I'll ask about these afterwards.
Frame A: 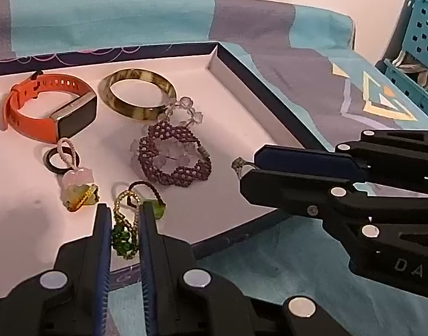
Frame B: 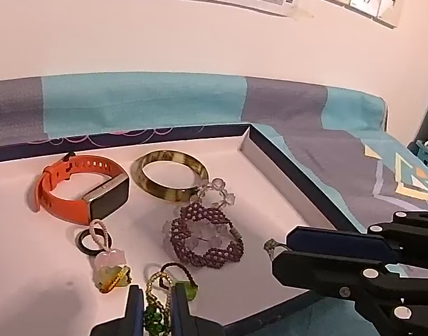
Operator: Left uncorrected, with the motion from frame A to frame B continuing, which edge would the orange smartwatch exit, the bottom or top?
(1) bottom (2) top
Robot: (1)
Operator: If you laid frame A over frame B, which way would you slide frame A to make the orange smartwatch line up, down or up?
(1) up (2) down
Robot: (2)
